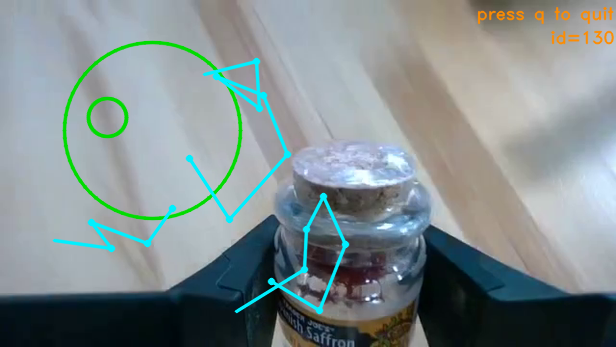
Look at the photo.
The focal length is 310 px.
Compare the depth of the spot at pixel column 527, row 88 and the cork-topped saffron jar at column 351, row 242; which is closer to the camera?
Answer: the cork-topped saffron jar at column 351, row 242
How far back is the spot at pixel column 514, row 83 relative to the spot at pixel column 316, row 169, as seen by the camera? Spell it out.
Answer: fourteen centimetres
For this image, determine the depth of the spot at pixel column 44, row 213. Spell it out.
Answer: eighteen centimetres
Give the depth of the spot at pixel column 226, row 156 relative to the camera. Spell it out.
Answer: nineteen centimetres
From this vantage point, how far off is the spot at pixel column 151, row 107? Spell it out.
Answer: twenty centimetres
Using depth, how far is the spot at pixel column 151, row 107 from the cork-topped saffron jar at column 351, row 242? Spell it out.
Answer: eighteen centimetres
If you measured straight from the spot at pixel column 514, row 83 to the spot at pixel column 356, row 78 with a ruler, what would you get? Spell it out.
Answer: eleven centimetres
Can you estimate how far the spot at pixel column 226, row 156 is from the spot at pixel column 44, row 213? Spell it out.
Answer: eleven centimetres
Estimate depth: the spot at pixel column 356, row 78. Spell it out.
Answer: twenty-one centimetres
